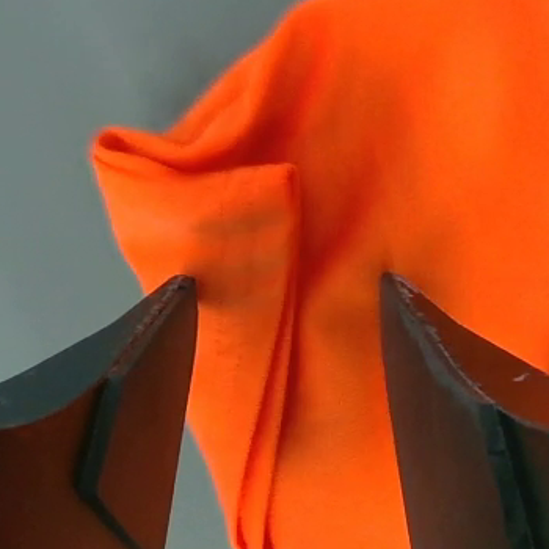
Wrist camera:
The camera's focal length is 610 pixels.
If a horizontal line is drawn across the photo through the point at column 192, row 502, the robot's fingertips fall above it.
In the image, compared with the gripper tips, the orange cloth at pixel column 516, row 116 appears higher.
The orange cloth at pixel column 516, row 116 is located 6.6 centimetres from the end effector's fingertips.
